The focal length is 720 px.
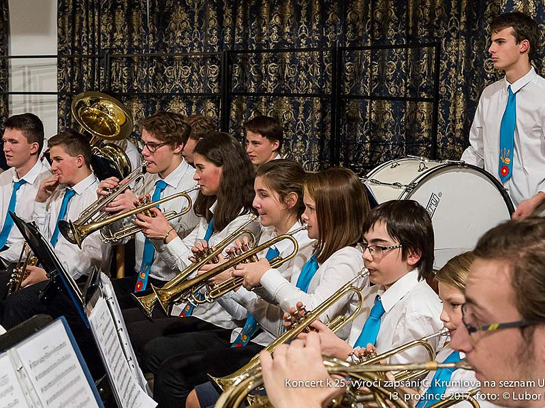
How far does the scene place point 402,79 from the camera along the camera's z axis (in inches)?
244

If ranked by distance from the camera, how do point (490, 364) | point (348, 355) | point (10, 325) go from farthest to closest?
point (10, 325)
point (348, 355)
point (490, 364)

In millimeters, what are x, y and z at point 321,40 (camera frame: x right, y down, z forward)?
(476, -1578, 6925)

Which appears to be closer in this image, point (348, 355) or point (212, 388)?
point (348, 355)

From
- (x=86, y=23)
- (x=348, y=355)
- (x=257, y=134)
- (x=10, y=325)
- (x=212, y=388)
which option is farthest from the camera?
(x=86, y=23)

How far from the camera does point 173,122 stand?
4261 millimetres

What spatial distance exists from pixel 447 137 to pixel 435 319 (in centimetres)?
378

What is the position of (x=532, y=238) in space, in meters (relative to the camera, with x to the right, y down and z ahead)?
(0.43, 0.06, 1.17)

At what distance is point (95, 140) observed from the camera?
220 inches

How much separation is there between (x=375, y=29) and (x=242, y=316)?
404 centimetres

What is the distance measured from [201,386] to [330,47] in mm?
4342

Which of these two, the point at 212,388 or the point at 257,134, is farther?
the point at 257,134

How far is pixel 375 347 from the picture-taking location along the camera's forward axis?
88.1 inches

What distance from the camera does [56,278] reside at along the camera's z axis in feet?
10.3

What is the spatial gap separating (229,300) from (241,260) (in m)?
0.35

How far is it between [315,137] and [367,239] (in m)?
4.54

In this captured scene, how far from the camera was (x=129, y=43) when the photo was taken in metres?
8.15

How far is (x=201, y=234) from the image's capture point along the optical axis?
3.77 metres

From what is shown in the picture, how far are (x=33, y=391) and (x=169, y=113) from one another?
10.4 ft

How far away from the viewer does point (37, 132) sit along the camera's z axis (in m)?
5.02

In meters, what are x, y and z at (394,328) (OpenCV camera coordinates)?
(0.39, 0.40, 2.32)

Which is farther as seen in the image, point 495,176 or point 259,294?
point 495,176

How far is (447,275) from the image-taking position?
6.64 ft
